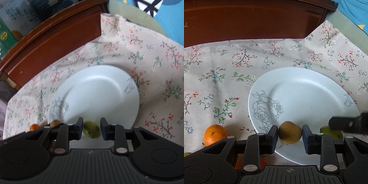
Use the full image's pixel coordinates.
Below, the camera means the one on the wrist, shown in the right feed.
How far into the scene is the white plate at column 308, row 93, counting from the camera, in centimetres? 25.4cm
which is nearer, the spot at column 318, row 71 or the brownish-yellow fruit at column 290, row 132 the brownish-yellow fruit at column 290, row 132
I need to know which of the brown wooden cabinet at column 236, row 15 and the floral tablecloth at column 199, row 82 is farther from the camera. the brown wooden cabinet
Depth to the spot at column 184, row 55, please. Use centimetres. 25.6cm
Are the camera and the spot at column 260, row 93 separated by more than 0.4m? no
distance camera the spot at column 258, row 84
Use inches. 9.1in
